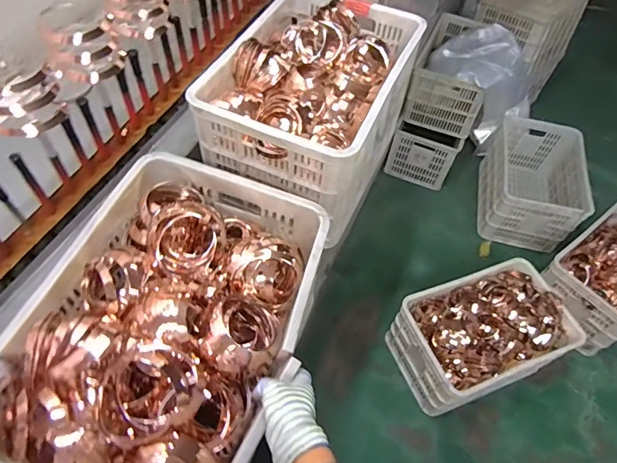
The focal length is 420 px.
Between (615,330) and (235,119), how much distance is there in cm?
154.5

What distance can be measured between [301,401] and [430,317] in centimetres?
100.2

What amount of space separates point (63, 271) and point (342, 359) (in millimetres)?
1119

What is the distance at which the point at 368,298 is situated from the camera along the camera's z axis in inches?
67.21

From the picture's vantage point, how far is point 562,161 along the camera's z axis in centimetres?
212.0

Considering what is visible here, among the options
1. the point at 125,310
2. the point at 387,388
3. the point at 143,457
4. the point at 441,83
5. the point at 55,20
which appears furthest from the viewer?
the point at 441,83

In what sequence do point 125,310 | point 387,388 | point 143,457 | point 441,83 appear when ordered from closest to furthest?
1. point 143,457
2. point 125,310
3. point 387,388
4. point 441,83

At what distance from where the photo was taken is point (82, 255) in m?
0.655

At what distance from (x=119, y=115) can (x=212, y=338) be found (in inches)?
21.97

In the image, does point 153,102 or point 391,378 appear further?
point 391,378

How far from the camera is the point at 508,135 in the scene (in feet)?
7.053

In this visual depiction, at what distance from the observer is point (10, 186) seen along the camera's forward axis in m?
0.790

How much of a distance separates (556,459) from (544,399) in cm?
21.8

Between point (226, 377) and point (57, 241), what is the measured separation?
450 mm

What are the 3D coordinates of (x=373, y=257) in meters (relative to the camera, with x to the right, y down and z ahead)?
(0.288, 0.121, 1.877)

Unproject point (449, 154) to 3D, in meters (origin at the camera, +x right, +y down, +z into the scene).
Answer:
(0.657, -0.351, 2.019)

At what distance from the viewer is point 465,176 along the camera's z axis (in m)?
2.194

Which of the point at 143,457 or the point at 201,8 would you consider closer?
the point at 143,457

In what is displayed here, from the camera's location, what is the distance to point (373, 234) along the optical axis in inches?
77.77

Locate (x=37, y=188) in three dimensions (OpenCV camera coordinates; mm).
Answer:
(-499, -76, 782)

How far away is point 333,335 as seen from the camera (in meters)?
1.590

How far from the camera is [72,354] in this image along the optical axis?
533 mm

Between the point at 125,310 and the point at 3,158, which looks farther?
the point at 3,158
